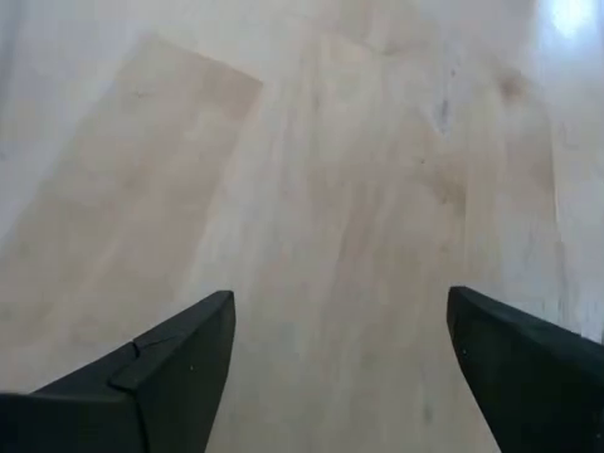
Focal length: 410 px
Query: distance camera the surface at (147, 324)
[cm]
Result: 11.2
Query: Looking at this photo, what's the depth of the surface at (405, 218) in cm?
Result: 15.4
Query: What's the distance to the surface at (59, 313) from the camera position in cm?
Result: 10.7
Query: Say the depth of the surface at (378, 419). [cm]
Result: 11.9
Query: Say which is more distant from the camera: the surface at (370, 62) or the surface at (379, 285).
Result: surface at (370, 62)
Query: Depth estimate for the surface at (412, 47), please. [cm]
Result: 19.9
